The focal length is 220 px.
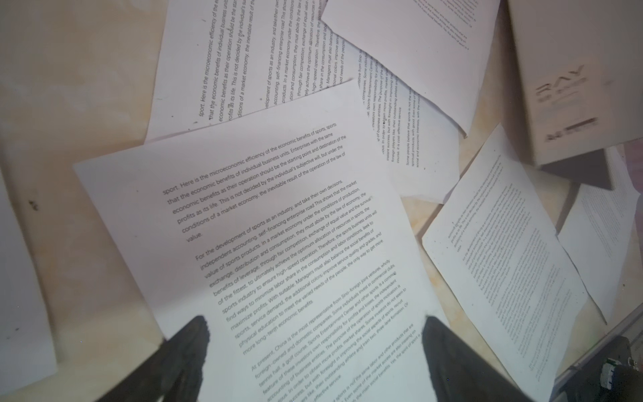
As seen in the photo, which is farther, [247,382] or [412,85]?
[412,85]

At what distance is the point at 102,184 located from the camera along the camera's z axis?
132 millimetres

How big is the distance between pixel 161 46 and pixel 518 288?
0.44 m

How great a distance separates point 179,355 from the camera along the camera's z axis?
2.92 inches

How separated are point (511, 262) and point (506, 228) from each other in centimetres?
4.0

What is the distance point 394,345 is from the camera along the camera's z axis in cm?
20.7

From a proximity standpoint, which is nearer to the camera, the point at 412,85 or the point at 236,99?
the point at 236,99

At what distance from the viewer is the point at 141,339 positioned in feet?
0.45

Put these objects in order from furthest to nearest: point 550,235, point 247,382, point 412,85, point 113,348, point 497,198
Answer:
point 550,235 → point 497,198 → point 412,85 → point 247,382 → point 113,348

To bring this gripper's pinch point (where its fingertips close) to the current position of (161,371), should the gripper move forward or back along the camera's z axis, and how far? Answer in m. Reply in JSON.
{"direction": "back", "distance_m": 0.028}

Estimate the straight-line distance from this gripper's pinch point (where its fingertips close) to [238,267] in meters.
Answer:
0.09

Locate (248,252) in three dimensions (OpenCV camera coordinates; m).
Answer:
(-0.048, 0.035, 0.164)

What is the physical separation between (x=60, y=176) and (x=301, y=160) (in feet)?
0.48

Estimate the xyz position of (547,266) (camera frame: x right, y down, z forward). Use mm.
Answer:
(327, 85, 315)

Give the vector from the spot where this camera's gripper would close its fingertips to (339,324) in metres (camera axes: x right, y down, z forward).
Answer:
(0.022, 0.045, 0.093)

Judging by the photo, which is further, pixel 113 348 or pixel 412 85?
pixel 412 85

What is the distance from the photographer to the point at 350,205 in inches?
7.84

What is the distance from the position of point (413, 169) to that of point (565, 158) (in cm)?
17.0

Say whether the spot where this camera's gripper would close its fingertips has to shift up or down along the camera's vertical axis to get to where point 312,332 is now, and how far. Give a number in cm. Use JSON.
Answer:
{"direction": "down", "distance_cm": 4.6}

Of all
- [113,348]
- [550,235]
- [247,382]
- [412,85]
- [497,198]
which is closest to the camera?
[113,348]

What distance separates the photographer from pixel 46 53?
0.425ft

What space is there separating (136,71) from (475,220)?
0.34m

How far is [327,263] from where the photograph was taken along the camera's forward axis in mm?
187

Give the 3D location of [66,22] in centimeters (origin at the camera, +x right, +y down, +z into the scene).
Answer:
(-14.7, -10.0, 13.4)

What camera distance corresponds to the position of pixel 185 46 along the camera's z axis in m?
0.16

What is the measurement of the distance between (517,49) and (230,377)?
456 mm

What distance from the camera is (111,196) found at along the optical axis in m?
0.13
